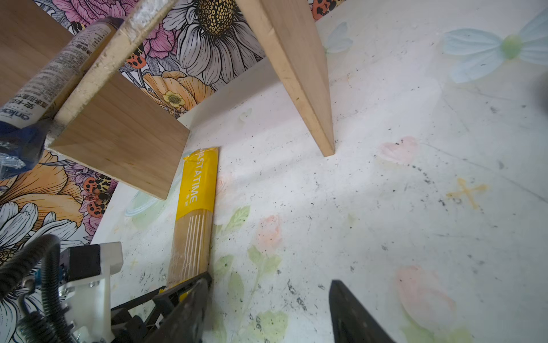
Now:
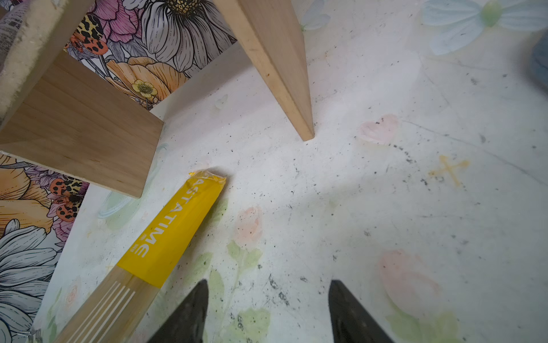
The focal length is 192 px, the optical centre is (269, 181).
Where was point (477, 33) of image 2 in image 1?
[497, 64]
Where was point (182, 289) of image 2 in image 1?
hidden
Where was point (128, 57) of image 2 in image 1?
[162, 70]
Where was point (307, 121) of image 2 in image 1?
[329, 138]
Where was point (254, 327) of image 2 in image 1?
[271, 328]
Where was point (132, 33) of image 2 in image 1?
[168, 50]
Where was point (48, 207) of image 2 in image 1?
[80, 203]
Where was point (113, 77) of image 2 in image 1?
[147, 88]
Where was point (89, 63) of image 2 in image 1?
[128, 75]
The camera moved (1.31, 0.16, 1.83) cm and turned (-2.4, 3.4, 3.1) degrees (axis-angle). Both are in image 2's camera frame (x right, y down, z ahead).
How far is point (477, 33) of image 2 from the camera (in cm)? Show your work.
Same point in image 1: (497, 64)
Lens distortion: small, but non-square pixels can throw off triangulation
Depth by eye ≈ 18.1 cm
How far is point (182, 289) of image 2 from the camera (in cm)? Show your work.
Same point in image 1: hidden, so can't triangulate
Depth by eye ≈ 25.5 cm
